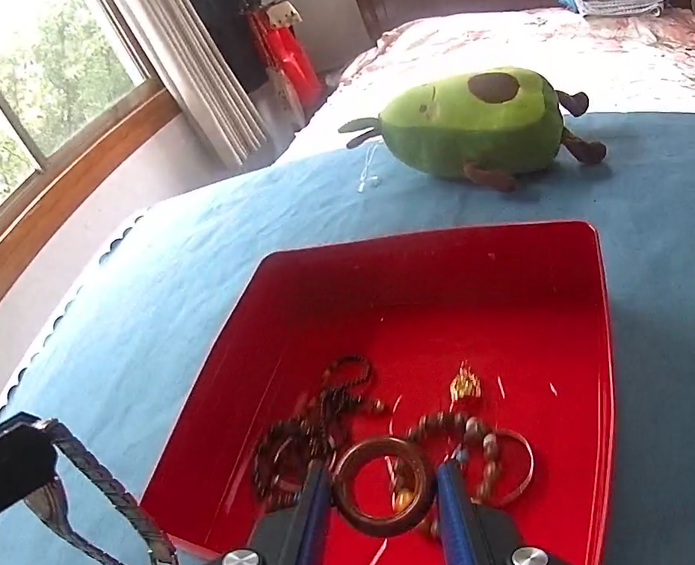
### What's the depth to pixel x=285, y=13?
It's 204.1 cm away.

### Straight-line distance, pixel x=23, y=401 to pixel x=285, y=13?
It comes to 214.9 cm.

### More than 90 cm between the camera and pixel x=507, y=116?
no

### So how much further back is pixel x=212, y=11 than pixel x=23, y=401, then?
By about 130.2 cm.

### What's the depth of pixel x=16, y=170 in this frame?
I'd estimate 130.2 cm.

